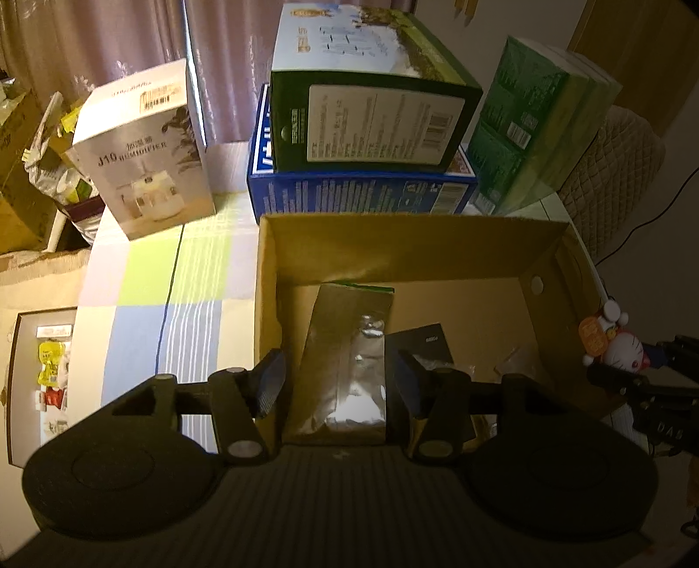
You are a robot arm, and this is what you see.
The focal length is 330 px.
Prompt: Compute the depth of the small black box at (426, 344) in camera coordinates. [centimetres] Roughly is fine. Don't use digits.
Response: thirty centimetres

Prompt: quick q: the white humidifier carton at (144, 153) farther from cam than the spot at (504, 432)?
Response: yes

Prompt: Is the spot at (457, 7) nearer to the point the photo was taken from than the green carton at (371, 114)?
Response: no

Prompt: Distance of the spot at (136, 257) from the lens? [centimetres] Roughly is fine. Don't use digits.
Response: thirty-six centimetres

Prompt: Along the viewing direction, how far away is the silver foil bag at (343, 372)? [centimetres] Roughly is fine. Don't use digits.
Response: thirty-two centimetres

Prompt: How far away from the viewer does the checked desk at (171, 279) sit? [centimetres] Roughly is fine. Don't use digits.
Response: thirty-six centimetres

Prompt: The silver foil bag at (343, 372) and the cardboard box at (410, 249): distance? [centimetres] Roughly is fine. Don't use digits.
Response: fourteen centimetres

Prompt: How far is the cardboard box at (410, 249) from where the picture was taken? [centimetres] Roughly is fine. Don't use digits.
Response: thirty-one centimetres

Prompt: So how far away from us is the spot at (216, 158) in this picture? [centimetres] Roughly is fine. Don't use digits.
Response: forty-six centimetres

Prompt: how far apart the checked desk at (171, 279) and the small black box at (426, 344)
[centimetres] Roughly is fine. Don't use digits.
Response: thirty centimetres

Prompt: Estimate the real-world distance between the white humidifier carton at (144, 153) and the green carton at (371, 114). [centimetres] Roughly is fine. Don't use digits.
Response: twenty-three centimetres

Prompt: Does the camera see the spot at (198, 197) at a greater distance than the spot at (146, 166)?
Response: yes

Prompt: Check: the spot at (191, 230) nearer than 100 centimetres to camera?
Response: yes

